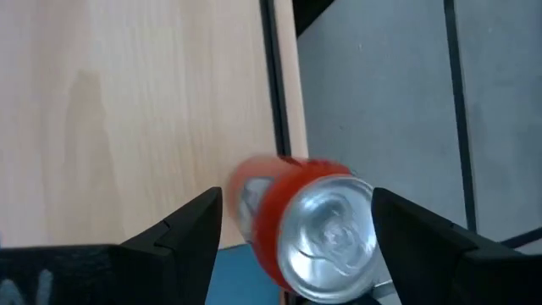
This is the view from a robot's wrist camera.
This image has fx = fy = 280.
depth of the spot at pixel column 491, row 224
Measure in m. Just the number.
1.561
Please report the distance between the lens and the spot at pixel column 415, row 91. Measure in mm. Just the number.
1382
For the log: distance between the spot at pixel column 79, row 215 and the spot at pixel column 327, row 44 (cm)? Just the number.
122.8
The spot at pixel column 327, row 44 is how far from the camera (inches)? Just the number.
48.4
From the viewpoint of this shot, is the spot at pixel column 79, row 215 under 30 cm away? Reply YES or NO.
YES
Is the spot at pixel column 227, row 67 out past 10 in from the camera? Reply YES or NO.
NO
